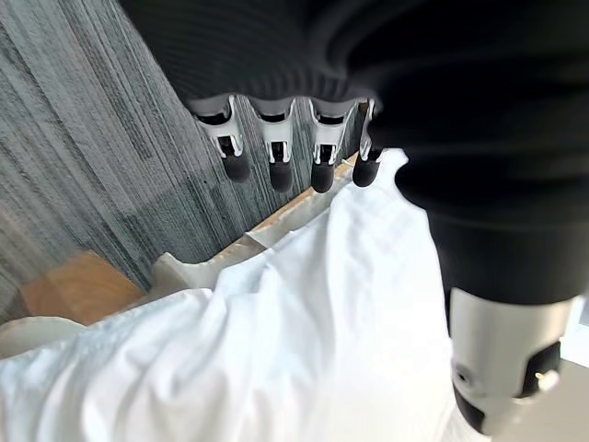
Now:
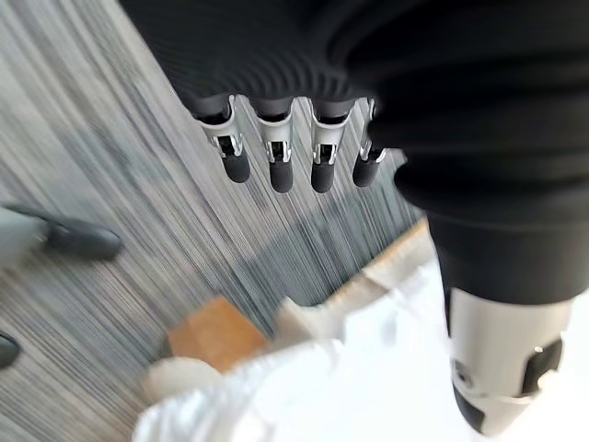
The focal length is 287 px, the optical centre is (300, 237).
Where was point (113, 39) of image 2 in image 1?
out of view
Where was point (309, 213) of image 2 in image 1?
[200, 171]
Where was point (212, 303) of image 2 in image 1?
[78, 257]
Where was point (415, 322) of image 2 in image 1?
[278, 273]
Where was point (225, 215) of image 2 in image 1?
[98, 161]
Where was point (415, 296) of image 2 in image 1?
[282, 251]
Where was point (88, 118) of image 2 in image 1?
out of view
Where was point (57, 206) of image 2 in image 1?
out of view
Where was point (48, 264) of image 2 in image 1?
out of view
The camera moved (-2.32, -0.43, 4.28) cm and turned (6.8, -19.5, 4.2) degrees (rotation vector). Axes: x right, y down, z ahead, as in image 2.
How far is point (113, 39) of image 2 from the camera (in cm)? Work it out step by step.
Same point in image 1: out of view, so can't triangulate
Estimated depth ≈ 49.2 cm
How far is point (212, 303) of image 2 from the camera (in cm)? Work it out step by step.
Same point in image 1: (78, 257)
Lens distortion: small
Without the rotation = (78, 257) rotated by (-6.8, 19.5, -4.2) degrees = (206, 296)
Disparity in y = 296 − 303 = -7 px, too small to triangulate
Estimated depth ≈ 63.4 cm
